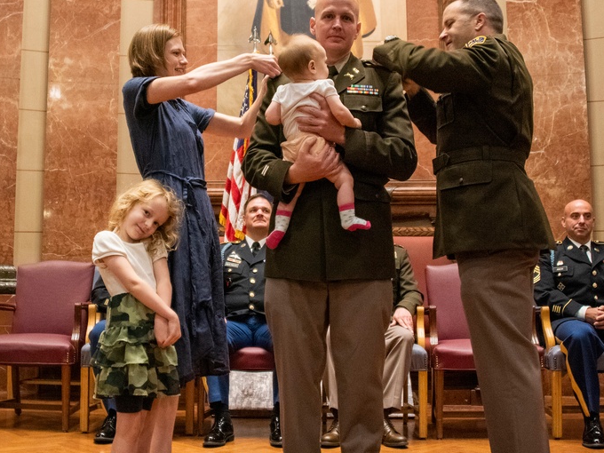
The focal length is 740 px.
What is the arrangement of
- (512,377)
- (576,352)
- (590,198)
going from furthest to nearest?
(590,198) > (576,352) > (512,377)

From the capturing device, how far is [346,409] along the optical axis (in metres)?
2.36

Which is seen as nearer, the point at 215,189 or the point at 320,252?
the point at 320,252

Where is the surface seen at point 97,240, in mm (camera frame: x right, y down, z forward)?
(-644, 44, 2353)

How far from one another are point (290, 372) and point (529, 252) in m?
0.88

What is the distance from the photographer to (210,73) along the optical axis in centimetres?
254

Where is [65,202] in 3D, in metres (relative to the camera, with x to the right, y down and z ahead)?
(-1.82, -0.18, 5.76)

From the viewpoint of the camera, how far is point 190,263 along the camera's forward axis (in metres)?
2.59

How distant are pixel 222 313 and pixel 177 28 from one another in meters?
3.77

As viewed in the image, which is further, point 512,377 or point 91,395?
point 91,395

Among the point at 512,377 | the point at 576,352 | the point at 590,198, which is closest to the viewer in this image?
the point at 512,377

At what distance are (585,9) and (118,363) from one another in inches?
192

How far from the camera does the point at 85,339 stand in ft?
14.5

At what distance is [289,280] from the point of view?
7.96 ft

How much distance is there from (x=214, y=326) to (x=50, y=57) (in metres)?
4.03

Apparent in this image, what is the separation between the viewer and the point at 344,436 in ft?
7.78

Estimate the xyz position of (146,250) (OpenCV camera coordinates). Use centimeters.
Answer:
(-52, 8, 247)

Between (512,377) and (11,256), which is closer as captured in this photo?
(512,377)

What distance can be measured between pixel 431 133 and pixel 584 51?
346 cm

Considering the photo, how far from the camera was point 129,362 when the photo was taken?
2302 mm

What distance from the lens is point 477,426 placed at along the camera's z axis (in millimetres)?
4382

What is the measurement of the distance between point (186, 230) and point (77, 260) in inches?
130

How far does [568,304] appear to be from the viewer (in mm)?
4169
